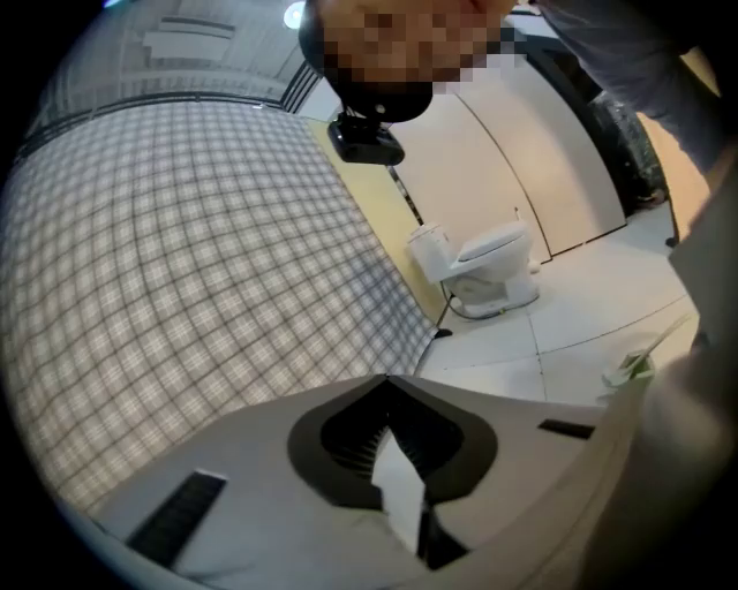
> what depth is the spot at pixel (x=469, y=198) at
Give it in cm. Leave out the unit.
122.8
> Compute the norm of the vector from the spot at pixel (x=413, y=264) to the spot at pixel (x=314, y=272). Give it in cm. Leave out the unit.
72.9
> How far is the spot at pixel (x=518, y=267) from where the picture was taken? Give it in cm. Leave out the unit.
77.8
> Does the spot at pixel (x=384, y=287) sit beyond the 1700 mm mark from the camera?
No
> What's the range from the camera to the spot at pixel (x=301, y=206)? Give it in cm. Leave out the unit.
64.0
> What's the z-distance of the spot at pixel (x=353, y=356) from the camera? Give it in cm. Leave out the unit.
60.7
